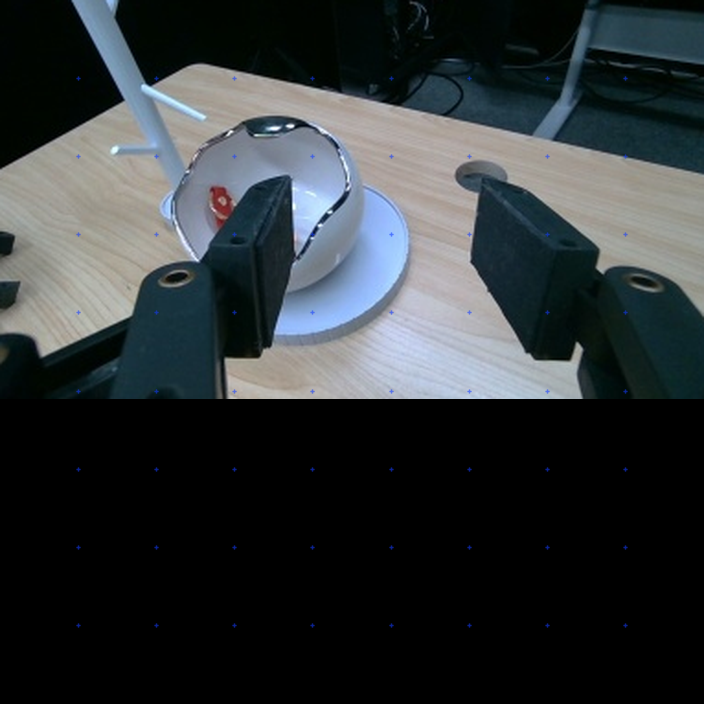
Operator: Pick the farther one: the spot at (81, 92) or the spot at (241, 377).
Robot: That's the spot at (81, 92).
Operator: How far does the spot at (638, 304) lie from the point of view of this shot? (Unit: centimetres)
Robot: Approximately 6.1 cm.
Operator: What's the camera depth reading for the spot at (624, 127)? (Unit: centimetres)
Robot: Somewhere near 142.1 cm.
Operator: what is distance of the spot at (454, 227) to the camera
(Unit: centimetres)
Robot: The camera is 34.7 cm from the spot at (454, 227).
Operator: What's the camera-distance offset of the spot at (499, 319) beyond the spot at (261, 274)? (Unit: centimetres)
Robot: 20.7 cm behind.
